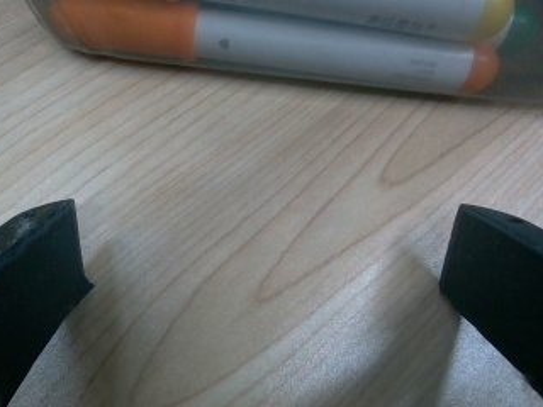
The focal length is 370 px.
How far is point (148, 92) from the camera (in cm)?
12.4
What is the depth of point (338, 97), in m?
0.124
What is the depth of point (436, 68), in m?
0.112
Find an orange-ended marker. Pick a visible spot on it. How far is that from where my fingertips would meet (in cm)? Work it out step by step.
Where the fingertips would meet: at (258, 228), depth ≈ 11.4 cm
Orange-ended marker: at (184, 31), depth ≈ 11.3 cm
Ahead = object depth - fingertip depth = 11.3 - 11.4 = -0.1 cm
Right of the fingertips ≈ -2.3 cm
Down from the fingertips ≈ -6.1 cm
Total distance = sqrt(ahead^2 + right^2 + down^2) = sqrt((-0.1)^2 + (-2.3)^2 + (-6.1)^2) = 6.5 cm
